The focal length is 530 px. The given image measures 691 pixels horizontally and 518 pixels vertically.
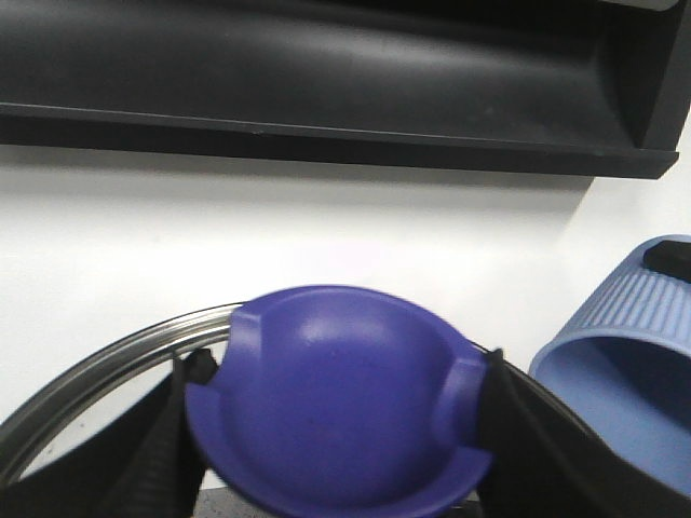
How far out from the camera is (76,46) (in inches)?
11.95

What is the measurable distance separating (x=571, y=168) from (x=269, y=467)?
0.36 m

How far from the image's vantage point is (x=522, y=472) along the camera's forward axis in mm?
82

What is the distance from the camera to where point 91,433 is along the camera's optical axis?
406 millimetres

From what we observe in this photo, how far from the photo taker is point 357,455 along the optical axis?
3.91 inches

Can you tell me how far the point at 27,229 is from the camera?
1.183 feet

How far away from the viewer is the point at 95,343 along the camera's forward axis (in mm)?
398

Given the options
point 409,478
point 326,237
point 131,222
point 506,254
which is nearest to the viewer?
point 409,478

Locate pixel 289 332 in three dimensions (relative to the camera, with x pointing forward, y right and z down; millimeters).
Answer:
(120, -13, 22)

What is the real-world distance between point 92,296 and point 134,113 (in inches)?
6.28

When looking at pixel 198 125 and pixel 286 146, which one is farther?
pixel 286 146

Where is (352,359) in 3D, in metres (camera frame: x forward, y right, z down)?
(0.119, 0.001, 0.028)

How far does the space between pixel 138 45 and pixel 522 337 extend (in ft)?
1.35

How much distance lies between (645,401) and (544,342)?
0.27 metres

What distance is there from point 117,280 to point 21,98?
0.14 meters

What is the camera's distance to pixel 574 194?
18.79 inches

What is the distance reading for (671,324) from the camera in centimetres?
20.6

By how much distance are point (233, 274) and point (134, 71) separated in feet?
0.55

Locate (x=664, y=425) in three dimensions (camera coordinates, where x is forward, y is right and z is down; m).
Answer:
(0.252, 0.150, 0.090)

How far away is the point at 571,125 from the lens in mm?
390

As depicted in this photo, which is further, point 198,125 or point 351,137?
point 351,137

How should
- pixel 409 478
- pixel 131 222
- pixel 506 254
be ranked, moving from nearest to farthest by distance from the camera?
pixel 409 478
pixel 131 222
pixel 506 254

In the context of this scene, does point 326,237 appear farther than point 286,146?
Yes
